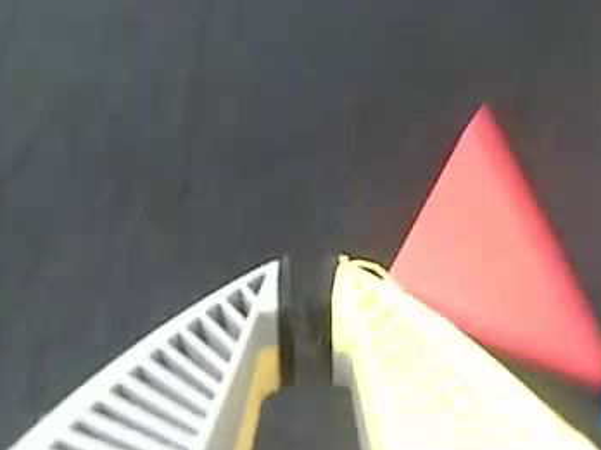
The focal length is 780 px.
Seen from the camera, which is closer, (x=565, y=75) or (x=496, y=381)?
(x=496, y=381)

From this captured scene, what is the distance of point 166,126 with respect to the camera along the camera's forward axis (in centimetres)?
29.8

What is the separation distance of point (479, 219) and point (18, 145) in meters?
0.181

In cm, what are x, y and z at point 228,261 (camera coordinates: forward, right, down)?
(26.4, -2.4, 1.2)

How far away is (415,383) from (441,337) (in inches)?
0.44

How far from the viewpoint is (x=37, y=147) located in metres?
0.308

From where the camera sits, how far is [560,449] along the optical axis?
8.6 cm

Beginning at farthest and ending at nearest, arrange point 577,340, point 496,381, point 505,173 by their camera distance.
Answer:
point 505,173, point 577,340, point 496,381

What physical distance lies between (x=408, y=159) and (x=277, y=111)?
5.5 cm

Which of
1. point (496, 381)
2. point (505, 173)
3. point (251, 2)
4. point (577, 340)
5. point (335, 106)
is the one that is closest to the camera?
point (496, 381)

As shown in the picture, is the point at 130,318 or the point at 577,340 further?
the point at 130,318

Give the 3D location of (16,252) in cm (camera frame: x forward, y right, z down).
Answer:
(28.6, -10.1, 0.9)

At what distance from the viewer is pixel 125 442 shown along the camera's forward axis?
8.7cm

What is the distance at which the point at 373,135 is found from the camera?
274mm

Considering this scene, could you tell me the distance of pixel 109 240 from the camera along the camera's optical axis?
27.9 centimetres

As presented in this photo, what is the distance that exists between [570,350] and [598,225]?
0.043 m

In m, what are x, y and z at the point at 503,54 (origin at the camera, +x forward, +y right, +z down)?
(0.278, 0.073, -0.062)

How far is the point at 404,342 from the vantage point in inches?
4.25

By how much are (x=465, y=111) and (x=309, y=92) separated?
0.058 meters

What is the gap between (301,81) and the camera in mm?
293

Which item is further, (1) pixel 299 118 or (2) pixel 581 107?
(1) pixel 299 118

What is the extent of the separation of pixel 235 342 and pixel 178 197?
181mm

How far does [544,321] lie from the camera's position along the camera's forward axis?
227 mm
